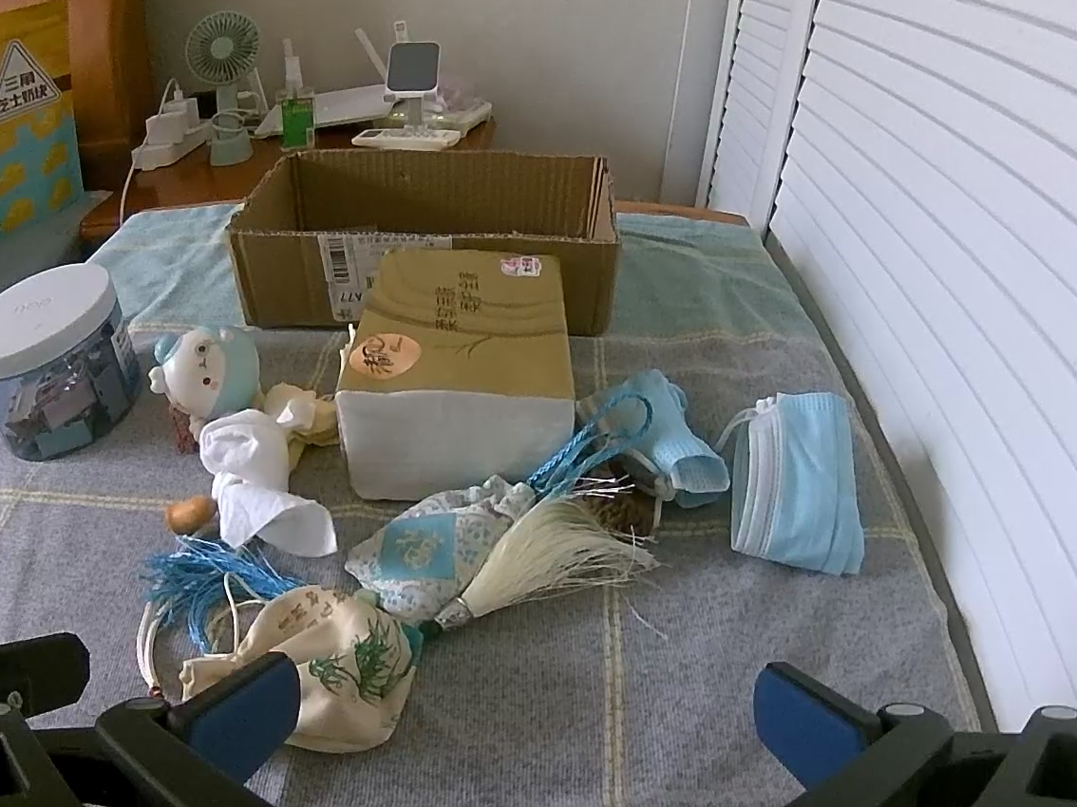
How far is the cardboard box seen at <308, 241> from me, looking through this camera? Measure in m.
0.361m
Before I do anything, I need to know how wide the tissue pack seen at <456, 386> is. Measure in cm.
9.4cm
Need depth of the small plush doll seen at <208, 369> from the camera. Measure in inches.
11.8in
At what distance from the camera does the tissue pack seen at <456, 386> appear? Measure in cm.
27.0cm
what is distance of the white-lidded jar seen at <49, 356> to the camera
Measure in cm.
28.9cm
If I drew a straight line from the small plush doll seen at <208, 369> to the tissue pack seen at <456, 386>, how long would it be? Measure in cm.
12.4cm
